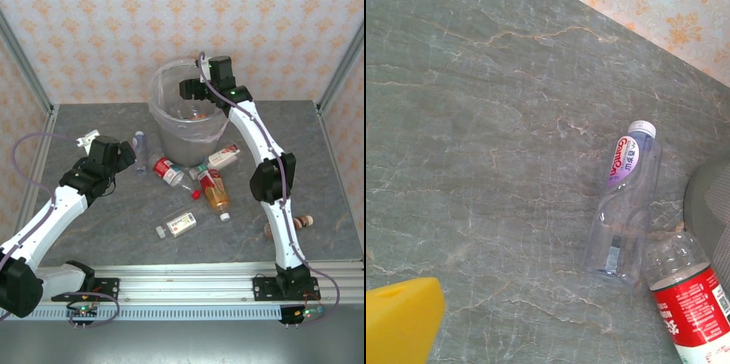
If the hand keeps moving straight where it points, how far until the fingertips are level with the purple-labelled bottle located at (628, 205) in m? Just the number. 0.185
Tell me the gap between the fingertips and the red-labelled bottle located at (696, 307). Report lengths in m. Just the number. 0.206
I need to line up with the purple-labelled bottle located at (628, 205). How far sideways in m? 0.036 to the right
